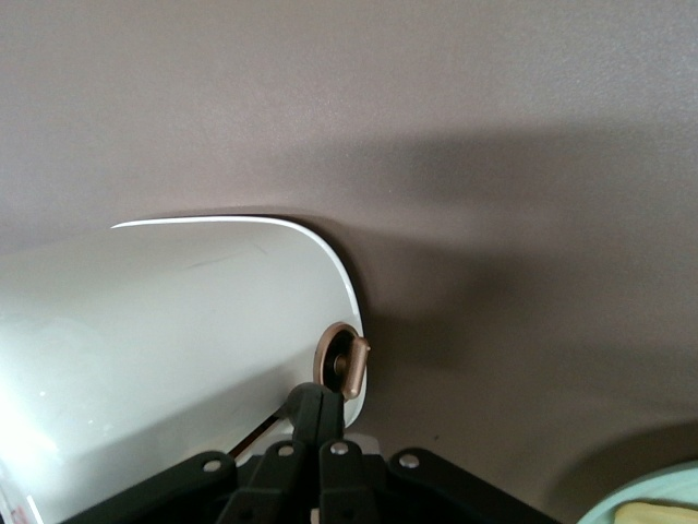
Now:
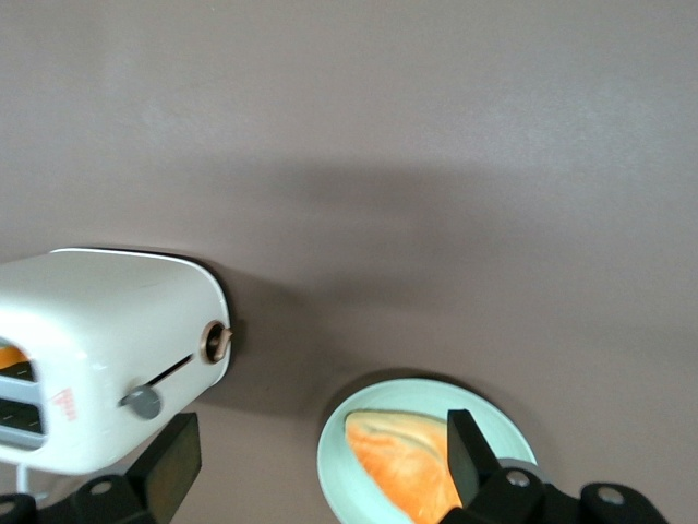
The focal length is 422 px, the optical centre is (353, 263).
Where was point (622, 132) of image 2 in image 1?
out of view
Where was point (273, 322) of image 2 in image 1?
[442, 320]
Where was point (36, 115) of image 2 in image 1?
[72, 38]
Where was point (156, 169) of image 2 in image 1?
[224, 75]
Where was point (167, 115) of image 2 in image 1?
out of view
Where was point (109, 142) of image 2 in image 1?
[157, 49]
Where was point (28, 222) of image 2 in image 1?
[89, 196]
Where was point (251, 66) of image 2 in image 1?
out of view
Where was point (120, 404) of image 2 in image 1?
out of view
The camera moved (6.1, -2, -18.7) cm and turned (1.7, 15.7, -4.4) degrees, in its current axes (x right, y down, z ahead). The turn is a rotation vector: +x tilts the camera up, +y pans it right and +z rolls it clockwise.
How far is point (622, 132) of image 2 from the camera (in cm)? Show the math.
Same point in image 1: out of view, so can't triangulate
Depth ≈ 29.9 cm
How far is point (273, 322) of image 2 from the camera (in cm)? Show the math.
Same point in image 1: (442, 320)
Lens distortion: small
Corrected for the turn = (442, 320) rotated by (-1.7, -15.7, 4.4) degrees = (320, 334)
Disparity in x = 320 - 273 = 47 px
Pixels from centre = 320 - 353 = -33 px
Depth = (focal length * move right - pixels from centre * move ahead) / disparity = (422 * 6.1 - (-33) * (-18.7)) / 47 = (2574.2 - 617.1) / 47 = 1957.1 / 47 = 41.6 cm
